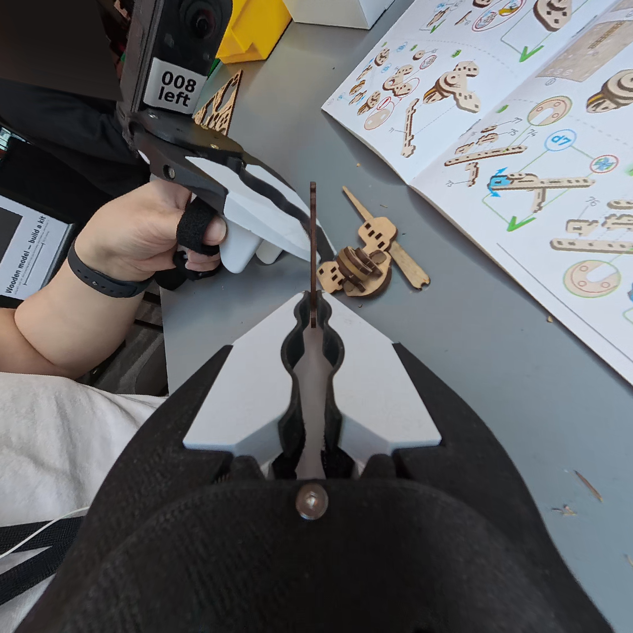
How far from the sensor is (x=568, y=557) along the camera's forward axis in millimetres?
84

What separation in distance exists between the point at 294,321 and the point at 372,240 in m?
0.08

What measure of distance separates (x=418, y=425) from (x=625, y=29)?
0.19 metres

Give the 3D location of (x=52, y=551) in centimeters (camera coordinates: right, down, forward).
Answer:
(-17.0, 15.1, 17.1)

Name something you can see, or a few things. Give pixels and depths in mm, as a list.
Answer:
- cut-out wooden sheet [219,103]: 432 mm
- flat notched wooden strip [313,239]: 146 mm
- assembly [356,267]: 139 mm

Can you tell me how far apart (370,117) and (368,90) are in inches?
1.47

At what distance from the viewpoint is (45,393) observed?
9.42 inches

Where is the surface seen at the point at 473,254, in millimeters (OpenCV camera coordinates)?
(77, -30, 129)

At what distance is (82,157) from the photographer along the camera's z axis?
0.79 metres

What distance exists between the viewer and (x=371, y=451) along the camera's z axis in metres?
0.07

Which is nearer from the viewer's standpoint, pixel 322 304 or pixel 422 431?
pixel 422 431

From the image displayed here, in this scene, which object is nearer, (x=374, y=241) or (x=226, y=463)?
(x=226, y=463)

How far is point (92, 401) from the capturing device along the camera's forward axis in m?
0.26

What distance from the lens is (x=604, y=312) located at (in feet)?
0.31

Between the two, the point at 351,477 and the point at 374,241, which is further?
the point at 374,241

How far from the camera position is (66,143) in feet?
2.38

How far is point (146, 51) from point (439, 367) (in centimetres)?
24.5

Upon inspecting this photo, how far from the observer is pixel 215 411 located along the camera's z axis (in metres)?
0.07
